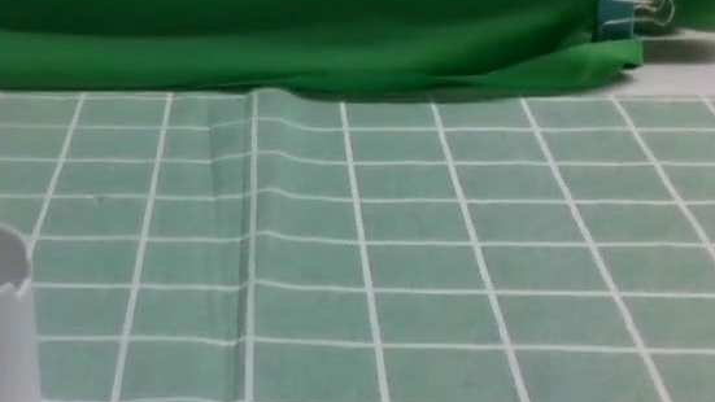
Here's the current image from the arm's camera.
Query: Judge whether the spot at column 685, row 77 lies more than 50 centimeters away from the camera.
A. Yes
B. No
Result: A
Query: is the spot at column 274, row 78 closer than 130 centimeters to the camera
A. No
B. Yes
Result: B
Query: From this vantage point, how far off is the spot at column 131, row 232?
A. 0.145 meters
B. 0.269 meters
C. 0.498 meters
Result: C
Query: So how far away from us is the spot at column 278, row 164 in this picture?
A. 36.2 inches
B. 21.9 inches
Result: B
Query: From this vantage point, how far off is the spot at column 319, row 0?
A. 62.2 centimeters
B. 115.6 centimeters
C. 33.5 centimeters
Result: A
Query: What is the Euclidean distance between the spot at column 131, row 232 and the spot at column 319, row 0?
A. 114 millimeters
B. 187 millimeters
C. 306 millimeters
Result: B
